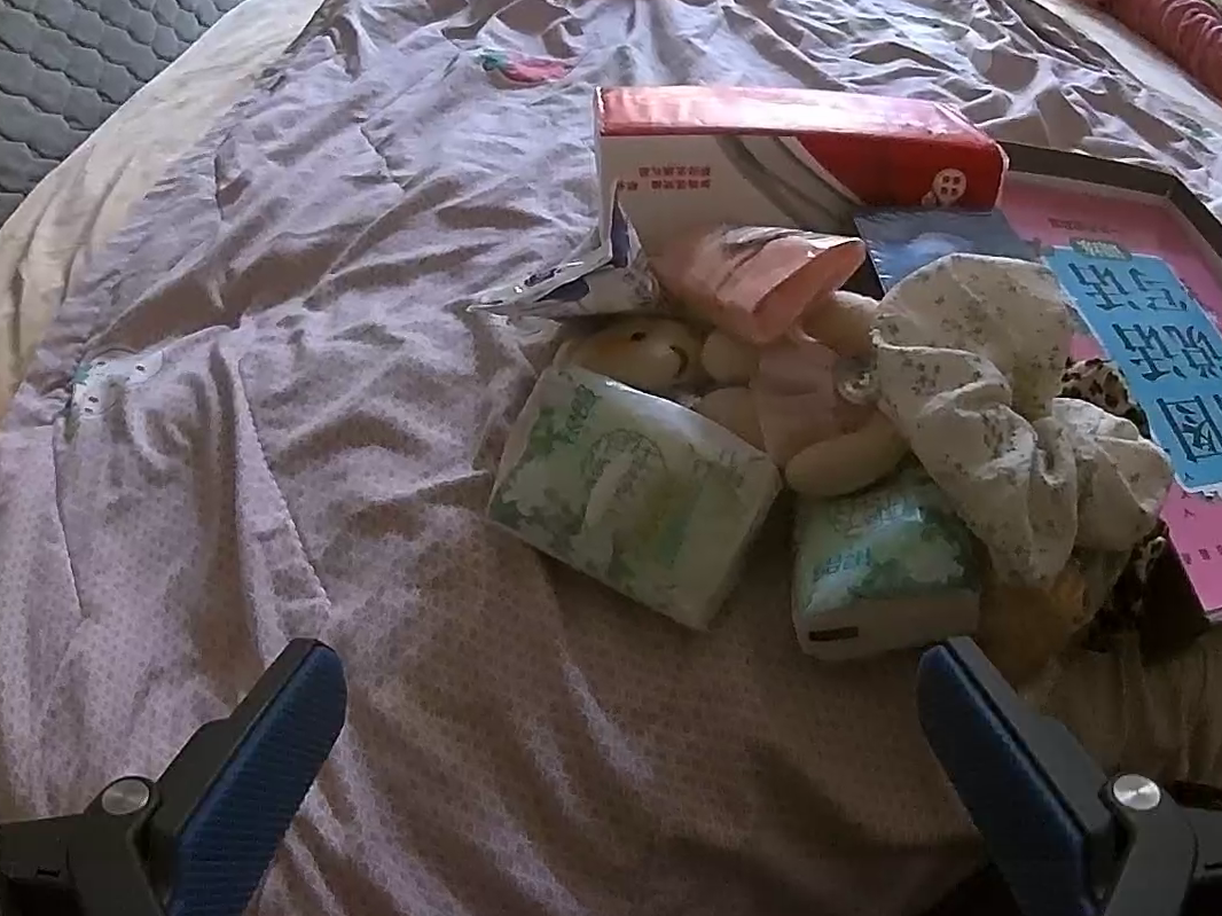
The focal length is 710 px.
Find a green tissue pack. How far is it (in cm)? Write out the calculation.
Location: (632, 496)
Endpoints: (513, 432), (747, 547)
Size in the image = sqrt((747 - 513)^2 + (547 - 432)^2) = 261 px
True size ≈ 7.9 cm
Distance from the camera = focal length * true size / size in the image = 710 * 7.9 / 261 = 21.5 cm
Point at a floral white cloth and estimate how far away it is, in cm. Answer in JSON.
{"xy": [999, 388], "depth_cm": 16.5}
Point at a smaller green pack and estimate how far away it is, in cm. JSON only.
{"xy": [884, 577], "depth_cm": 17.9}
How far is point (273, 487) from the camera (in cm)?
23.3
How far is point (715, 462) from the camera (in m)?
0.202
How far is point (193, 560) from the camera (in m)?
0.219
